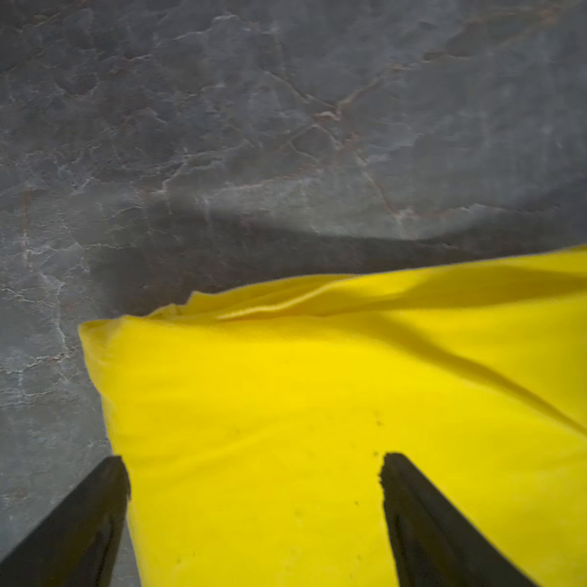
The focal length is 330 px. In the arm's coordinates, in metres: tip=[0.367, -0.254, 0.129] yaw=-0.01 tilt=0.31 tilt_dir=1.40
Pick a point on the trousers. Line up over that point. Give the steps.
Trousers: pixel (383, 380)
Spot straight below the gripper: (237, 376)
Offset right in the picture ≈ 0.079 m
Offset up in the picture ≈ -0.008 m
Picture right, in the arm's axes = (cos(yaw), sin(yaw)) = (cos(-0.01), sin(-0.01)) = (1.000, -0.010)
Picture up, in the arm's axes = (-sin(yaw), cos(yaw)) = (0.010, 1.000)
Move = offset right * picture right + offset up * picture up = 0.079 * (1.000, -0.010) + (-0.008) * (0.010, 1.000) = (0.079, -0.009) m
New position = tip + move = (0.367, -0.254) + (0.079, -0.009) = (0.446, -0.263) m
Distance to move = sqrt(0.079^2 + (-0.009)^2) = 0.080 m
Lined up before the move (within 0.02 m)? 0.080 >= 0.02, so no
